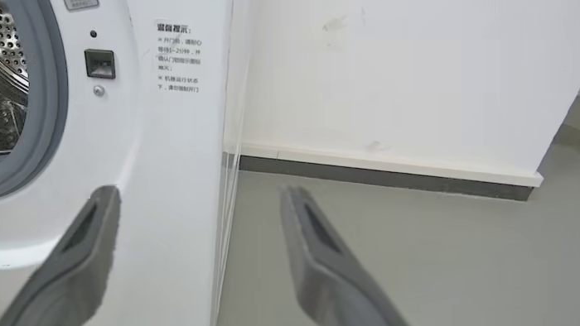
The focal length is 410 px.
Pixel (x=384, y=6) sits 0.83 metres from the camera.
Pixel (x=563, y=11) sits 0.85 metres from the camera.
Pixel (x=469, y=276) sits 0.85 metres from the camera.
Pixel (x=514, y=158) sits 1.02 metres from the camera.
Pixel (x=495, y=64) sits 0.90 metres from the camera.
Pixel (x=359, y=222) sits 0.94 metres from the camera.
